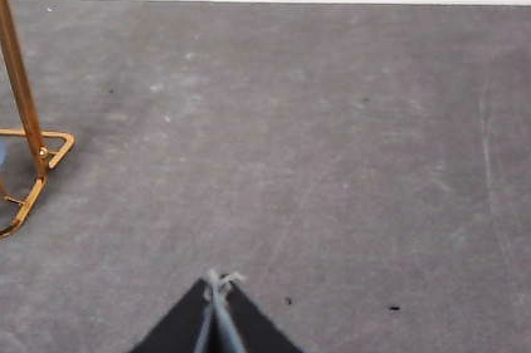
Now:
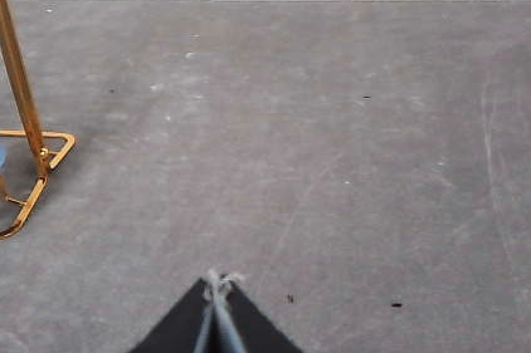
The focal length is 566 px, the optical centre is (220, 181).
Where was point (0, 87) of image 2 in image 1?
[0, 86]
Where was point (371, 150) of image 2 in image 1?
[370, 153]
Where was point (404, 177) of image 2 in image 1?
[403, 181]
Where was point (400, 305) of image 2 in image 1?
[398, 309]
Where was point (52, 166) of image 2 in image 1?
[51, 166]
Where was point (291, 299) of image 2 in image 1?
[289, 301]
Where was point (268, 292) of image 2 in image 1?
[267, 293]
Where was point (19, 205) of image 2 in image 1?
[18, 204]
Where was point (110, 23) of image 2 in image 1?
[110, 23]
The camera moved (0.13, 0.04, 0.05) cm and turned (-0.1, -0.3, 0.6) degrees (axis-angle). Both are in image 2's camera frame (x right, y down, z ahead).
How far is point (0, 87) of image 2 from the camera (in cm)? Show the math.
Match in image 1: (0, 86)
Lens distortion: small
Without the rotation = (0, 86) rotated by (0.1, 0.3, -0.6) degrees = (2, 87)
Parallax in x = 2 - 0 = 2 px, too small to triangulate
Depth by eye: about 52.5 cm
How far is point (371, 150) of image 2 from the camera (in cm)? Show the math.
Match in image 1: (370, 153)
Lens distortion: small
Without the rotation = (370, 153) rotated by (0.1, 0.3, -0.6) degrees = (373, 150)
Parallax in x = 373 - 371 = 2 px, too small to triangulate
Depth by eye: about 41.0 cm
